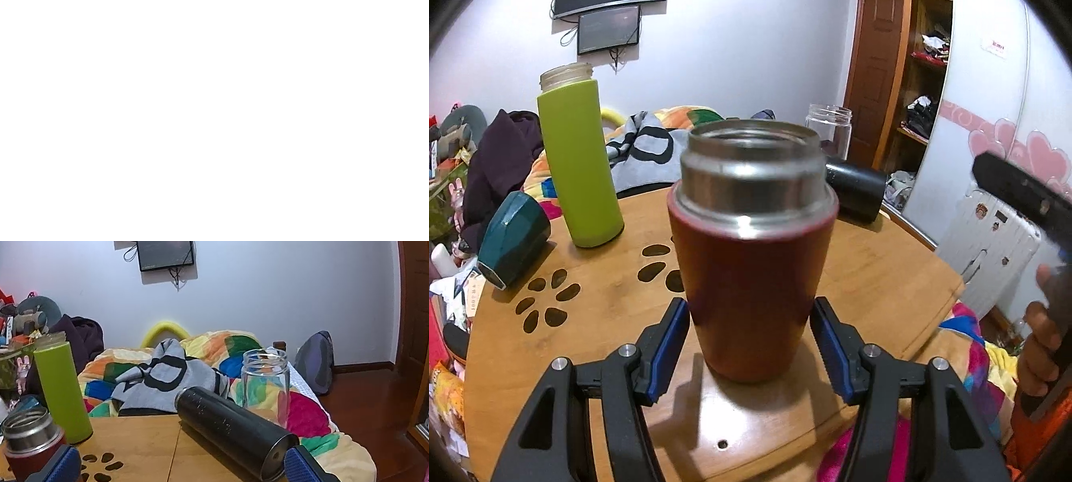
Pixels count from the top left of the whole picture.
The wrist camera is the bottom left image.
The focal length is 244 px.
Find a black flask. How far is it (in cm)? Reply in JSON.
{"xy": [234, 438], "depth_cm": 26.5}
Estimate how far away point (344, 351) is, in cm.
178.3
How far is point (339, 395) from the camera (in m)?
1.573
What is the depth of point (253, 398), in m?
0.314
